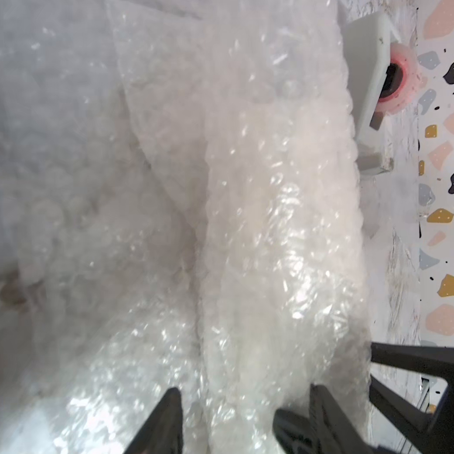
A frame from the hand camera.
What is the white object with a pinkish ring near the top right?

A tape dispenser

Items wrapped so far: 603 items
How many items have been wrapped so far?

So far, 603 items have been wrapped.

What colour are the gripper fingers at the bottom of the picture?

Black

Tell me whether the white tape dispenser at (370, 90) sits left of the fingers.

Nope

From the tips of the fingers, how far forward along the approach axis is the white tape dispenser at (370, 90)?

~182 millimeters

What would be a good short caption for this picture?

Gripper beside folded bubble wrap

